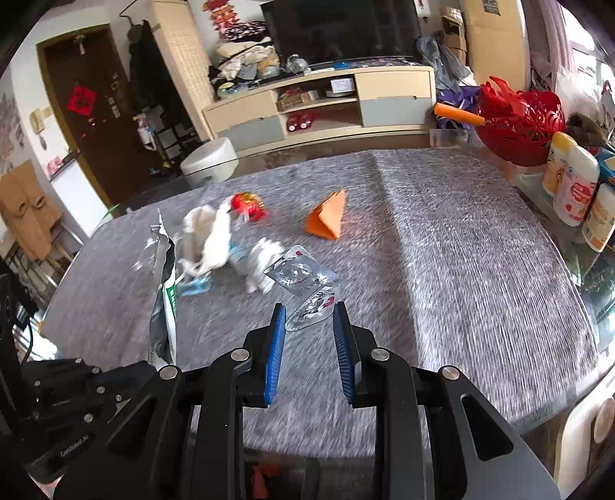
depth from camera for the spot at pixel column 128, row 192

176 cm.

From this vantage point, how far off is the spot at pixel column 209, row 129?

137 cm.

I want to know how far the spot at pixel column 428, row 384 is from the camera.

7 cm.

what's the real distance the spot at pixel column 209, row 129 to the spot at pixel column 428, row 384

173 cm.

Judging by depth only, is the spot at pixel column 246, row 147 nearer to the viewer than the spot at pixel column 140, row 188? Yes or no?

Yes.

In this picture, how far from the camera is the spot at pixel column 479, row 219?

22 cm.

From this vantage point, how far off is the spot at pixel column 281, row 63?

127 cm.

